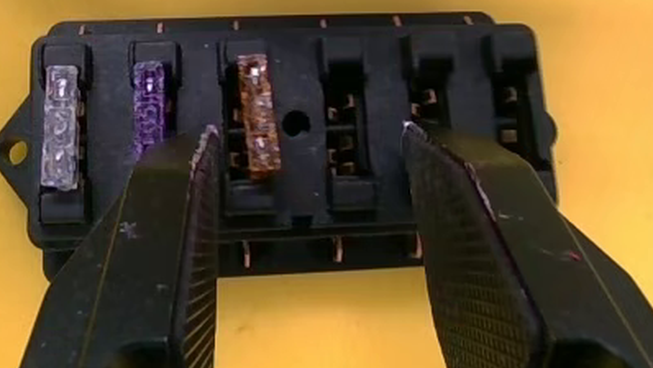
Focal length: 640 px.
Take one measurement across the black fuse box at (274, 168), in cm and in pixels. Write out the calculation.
True span ≈ 5.1 cm
Opposite edges: (270, 17), (277, 271)
Span in the image = √((277 − 270)² + (271 − 17)²) = 254 px
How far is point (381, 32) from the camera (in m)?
0.12
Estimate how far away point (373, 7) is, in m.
0.14
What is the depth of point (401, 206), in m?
0.11
